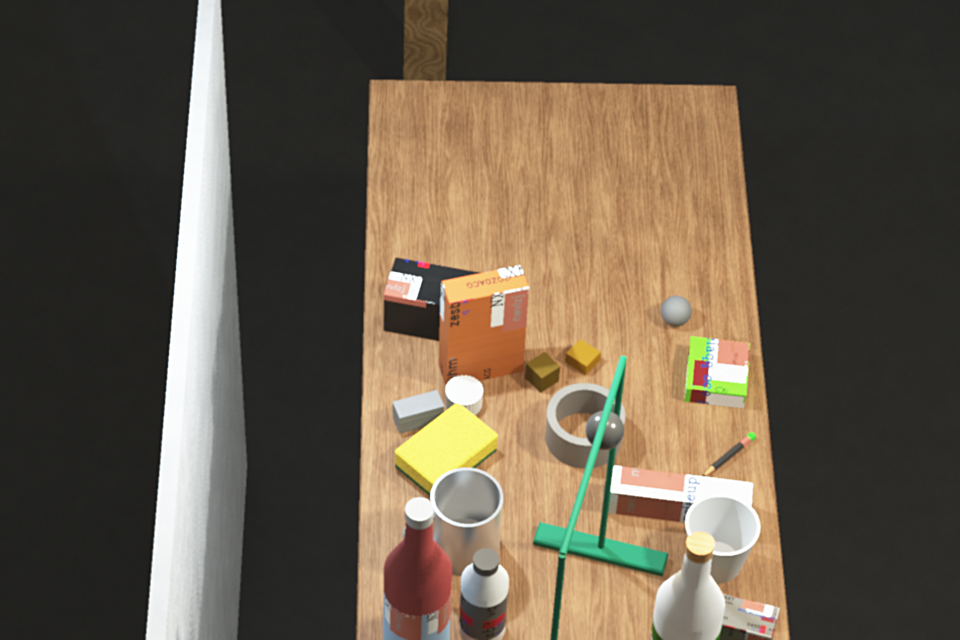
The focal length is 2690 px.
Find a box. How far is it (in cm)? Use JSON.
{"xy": [483, 324], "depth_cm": 329.7}
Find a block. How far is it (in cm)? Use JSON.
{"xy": [417, 411], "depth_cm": 330.9}
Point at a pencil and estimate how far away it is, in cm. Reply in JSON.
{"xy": [730, 453], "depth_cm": 331.2}
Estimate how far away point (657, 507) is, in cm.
323.7
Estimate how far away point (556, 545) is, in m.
3.214
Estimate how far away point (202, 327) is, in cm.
336.6
